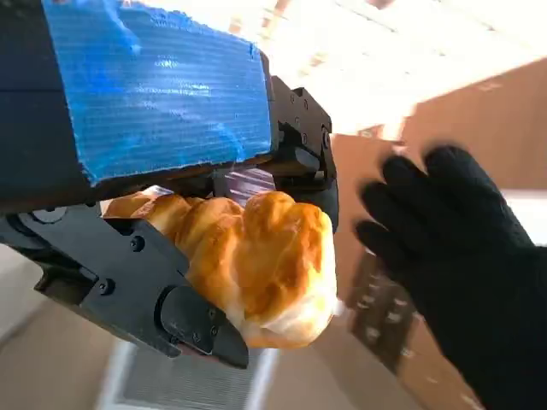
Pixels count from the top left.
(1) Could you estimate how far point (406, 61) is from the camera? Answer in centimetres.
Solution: 336.7 centimetres
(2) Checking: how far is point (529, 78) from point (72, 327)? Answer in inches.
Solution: 121.2 inches
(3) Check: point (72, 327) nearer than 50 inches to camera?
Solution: no
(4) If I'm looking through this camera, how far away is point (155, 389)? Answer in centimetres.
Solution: 118.2 centimetres
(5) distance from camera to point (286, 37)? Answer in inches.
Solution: 144.3 inches
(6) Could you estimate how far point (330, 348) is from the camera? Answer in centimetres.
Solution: 261.1 centimetres
